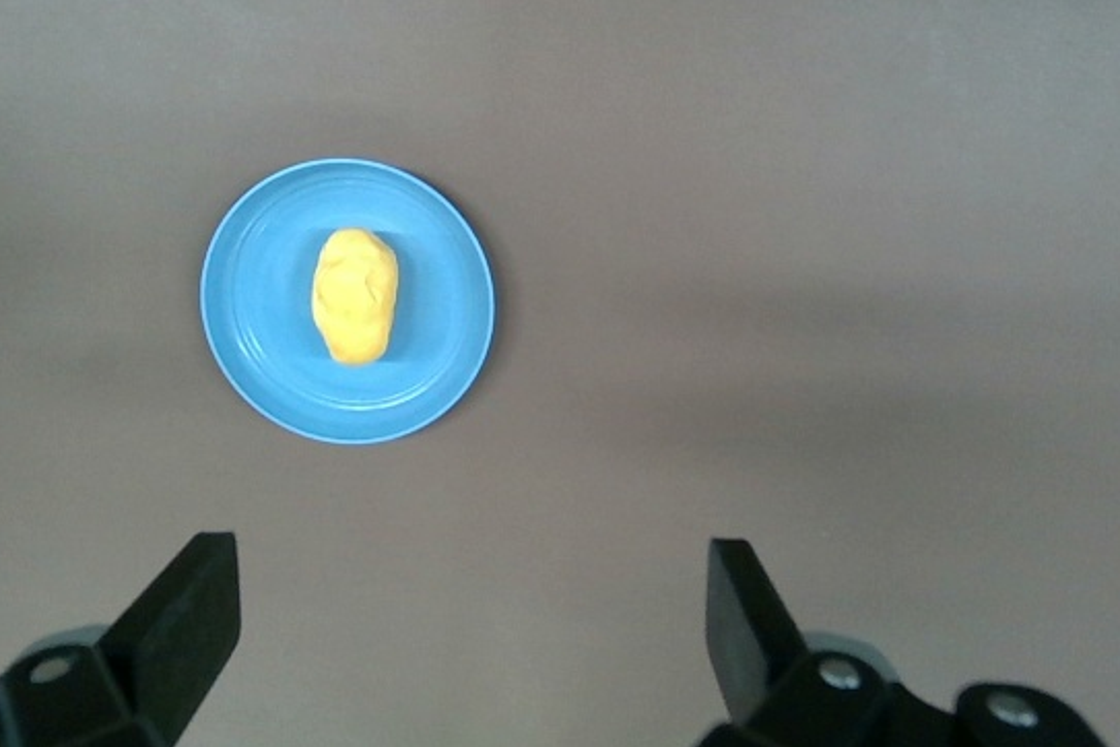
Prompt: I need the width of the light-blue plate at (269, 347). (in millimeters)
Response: 199 mm

